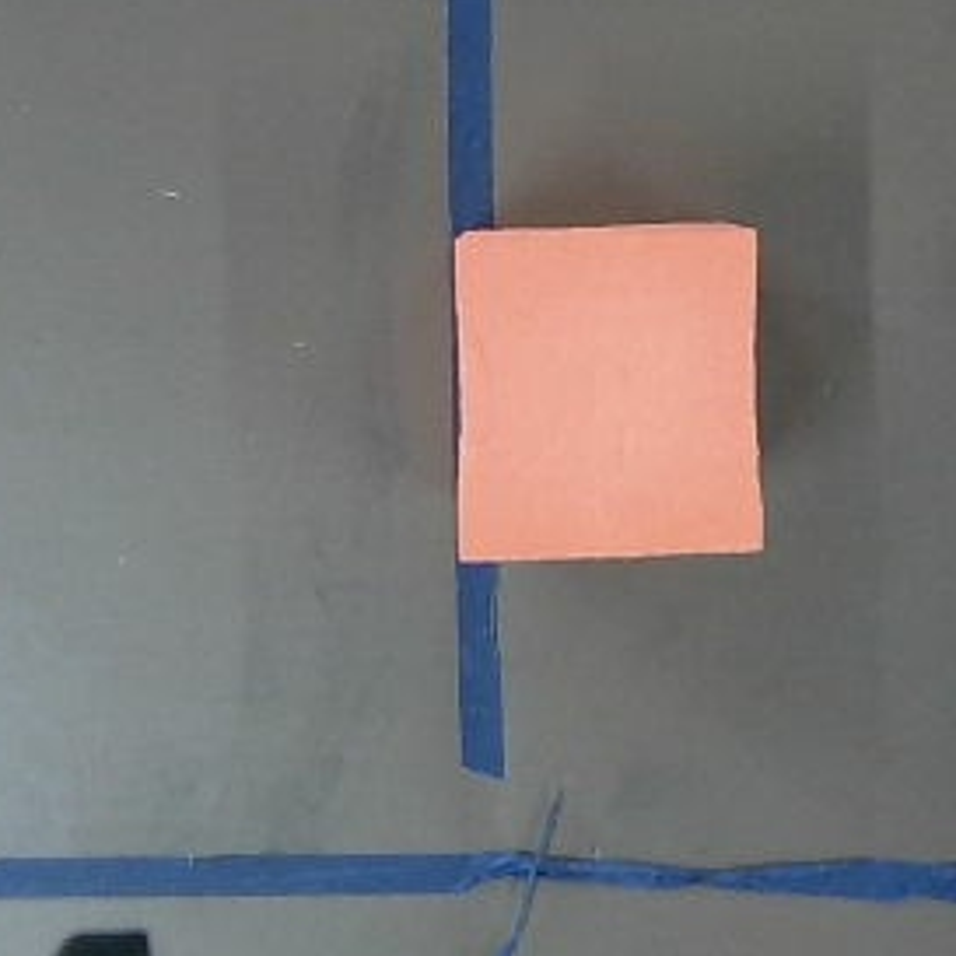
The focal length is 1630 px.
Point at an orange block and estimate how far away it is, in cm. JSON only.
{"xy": [607, 386], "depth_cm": 31.5}
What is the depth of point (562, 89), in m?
0.37
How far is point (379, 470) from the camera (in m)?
0.38
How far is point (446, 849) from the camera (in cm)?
38.6
